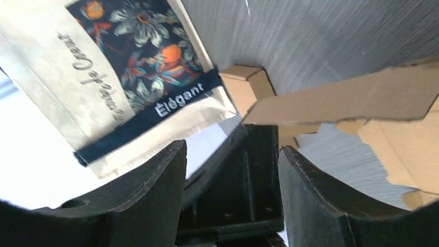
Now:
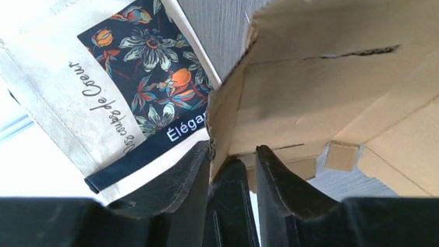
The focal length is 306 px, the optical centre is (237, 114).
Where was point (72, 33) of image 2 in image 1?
[60, 4]
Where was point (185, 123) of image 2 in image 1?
[174, 99]
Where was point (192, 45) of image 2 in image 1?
[182, 22]
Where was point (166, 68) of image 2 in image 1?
[157, 44]
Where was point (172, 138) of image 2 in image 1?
[161, 113]
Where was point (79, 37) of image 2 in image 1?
[68, 8]
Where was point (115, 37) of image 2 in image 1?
[106, 10]
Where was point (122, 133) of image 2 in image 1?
[111, 108]
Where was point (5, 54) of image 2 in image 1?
out of view
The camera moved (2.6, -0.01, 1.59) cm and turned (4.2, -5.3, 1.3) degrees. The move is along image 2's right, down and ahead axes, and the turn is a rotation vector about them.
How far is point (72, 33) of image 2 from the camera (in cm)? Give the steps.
In image 1: (60, 4)
Lens distortion: small
Without the rotation = (60, 4) rotated by (-4.2, 5.3, -1.3) degrees = (97, 37)
Shift in x = 97 − 72 = 25 px
Pixels from centre = 97 − 237 = -140 px
Depth = (focal length × move right − pixels from centre × move ahead) / shift = (306 × 2.6 − (-140) × 1.59) / 25 = (795.6 − (-222.6)) / 25 = 1018.2 / 25 = 40.7 cm
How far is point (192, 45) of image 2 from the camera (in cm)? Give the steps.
In image 1: (182, 22)
Lens distortion: small
Without the rotation = (182, 22) rotated by (-4.2, 5.3, -1.3) degrees = (210, 48)
Shift in x = 210 − 192 = 18 px
Pixels from centre = 210 − 237 = -27 px
Depth = (focal length × move right − pixels from centre × move ahead) / shift = (306 × 2.6 − (-27) × 1.59) / 18 = (795.6 − (-42.93)) / 18 = 838.53 / 18 = 46.6 cm
